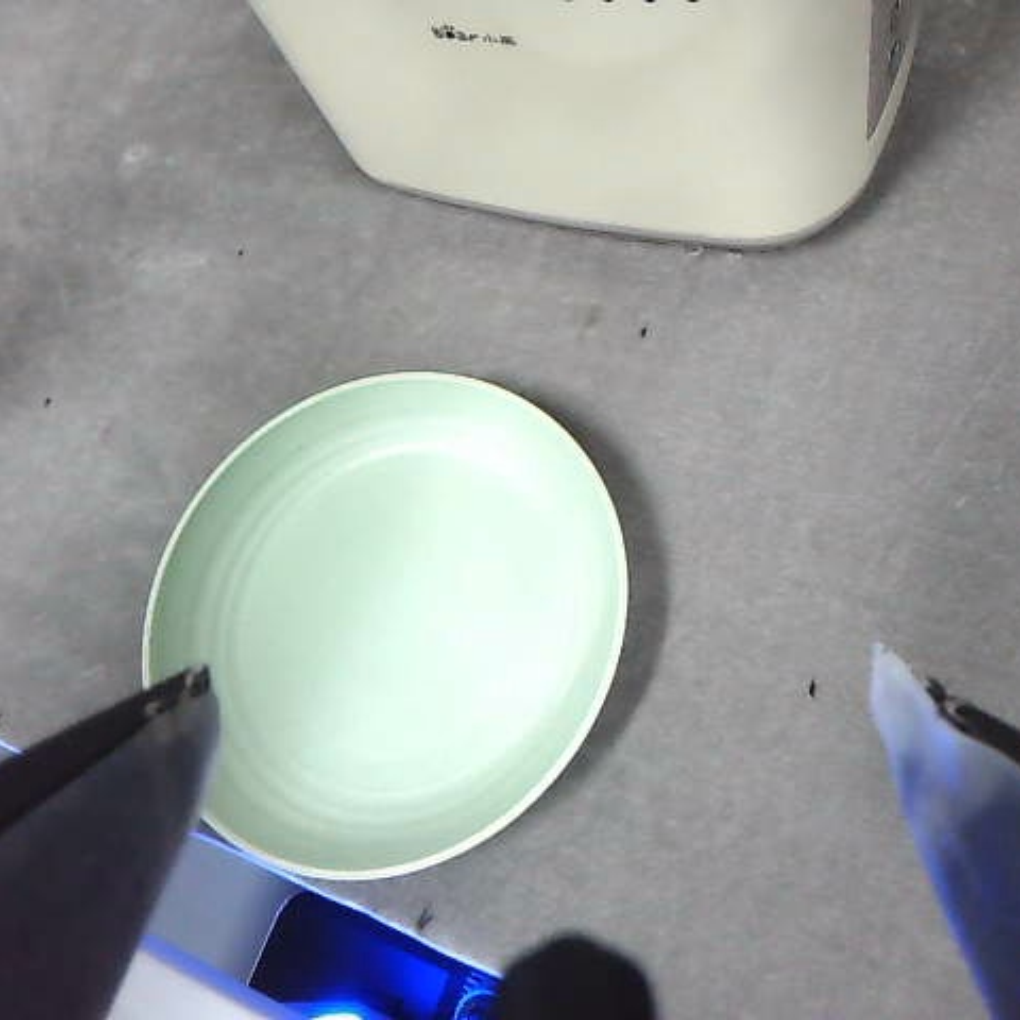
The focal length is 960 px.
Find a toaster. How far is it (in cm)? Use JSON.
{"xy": [706, 122], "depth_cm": 33.0}
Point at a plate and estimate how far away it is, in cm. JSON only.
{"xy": [396, 585], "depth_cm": 39.0}
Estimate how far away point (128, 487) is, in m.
0.449
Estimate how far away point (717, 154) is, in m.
0.344
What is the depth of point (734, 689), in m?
0.350
